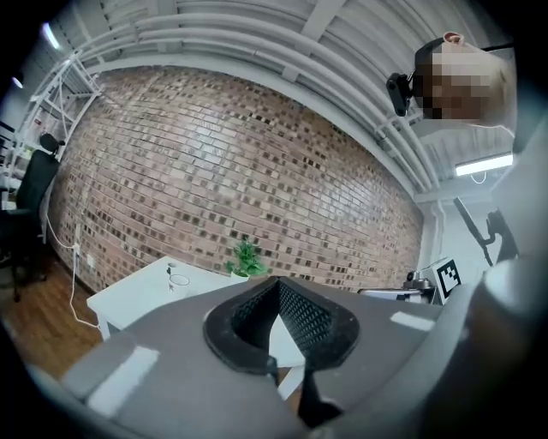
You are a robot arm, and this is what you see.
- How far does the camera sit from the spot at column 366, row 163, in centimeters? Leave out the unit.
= 125.1
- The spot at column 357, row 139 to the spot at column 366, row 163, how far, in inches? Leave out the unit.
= 11.8
